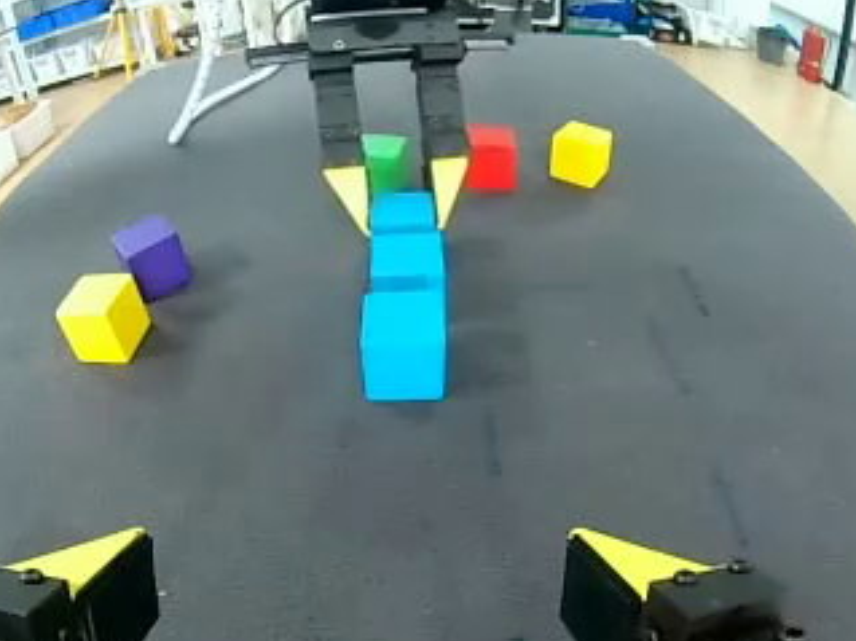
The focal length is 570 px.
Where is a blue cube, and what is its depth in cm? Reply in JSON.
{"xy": [401, 258], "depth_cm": 23.6}
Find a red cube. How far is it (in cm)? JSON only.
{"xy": [489, 143], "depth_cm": 31.9}
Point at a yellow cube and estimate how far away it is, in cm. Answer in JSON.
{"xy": [103, 317], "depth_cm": 22.6}
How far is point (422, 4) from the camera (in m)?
0.237
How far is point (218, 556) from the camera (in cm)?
17.3
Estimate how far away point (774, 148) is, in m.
0.379
